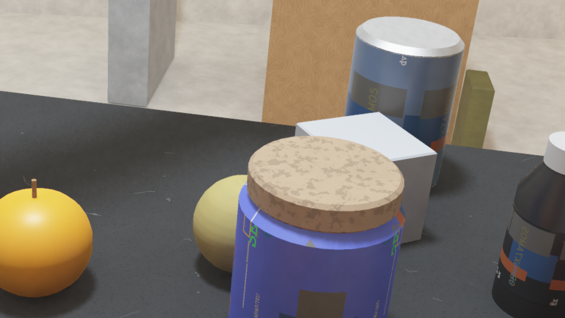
<question>Estimate the depth separation of the can at pixel x=407, y=77 relative to the jar at pixel x=316, y=231. Measure in centimeters. Just the number.</question>
<answer>17</answer>
<question>Which is farther from the spot the photo was taken from, the spot at x=214, y=153 or the spot at x=246, y=197?</question>
<answer>spot at x=214, y=153</answer>
<question>depth of the spot at x=326, y=214
Measure in centimeters. Just the number.</question>
<answer>39</answer>
<question>Between the spot at x=190, y=108 and the spot at x=492, y=281, which is nearer the lens?</question>
<answer>spot at x=492, y=281</answer>
